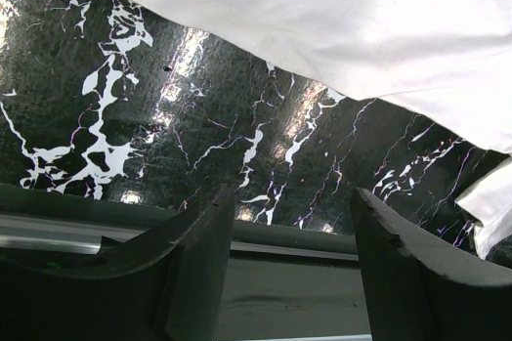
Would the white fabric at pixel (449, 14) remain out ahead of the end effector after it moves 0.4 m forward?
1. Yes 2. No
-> 2
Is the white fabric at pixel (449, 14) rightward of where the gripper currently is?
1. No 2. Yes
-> 2
